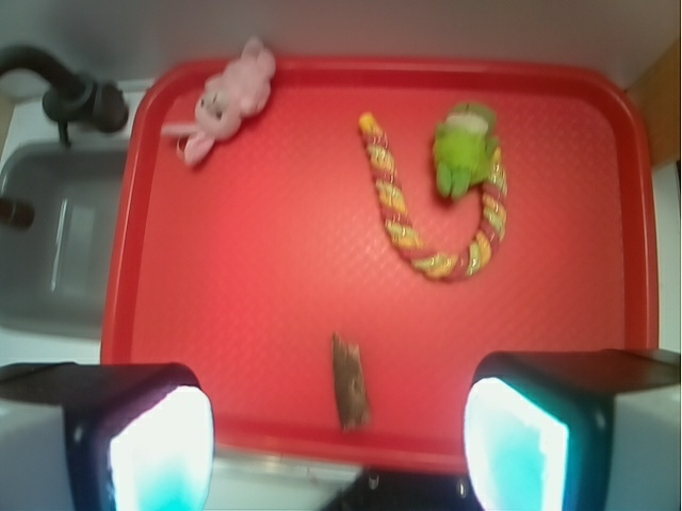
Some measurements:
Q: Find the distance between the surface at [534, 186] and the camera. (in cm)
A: 25.9 centimeters.
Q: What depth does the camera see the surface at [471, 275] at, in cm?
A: That's 25.5 centimeters.
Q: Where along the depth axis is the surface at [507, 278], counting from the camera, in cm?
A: Depth: 25.2 centimeters.
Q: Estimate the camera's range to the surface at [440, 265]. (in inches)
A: Its depth is about 9.6 inches.
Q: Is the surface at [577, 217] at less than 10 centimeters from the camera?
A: nope
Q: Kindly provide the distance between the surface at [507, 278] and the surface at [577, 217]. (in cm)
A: Roughly 7.1 centimeters in a straight line.
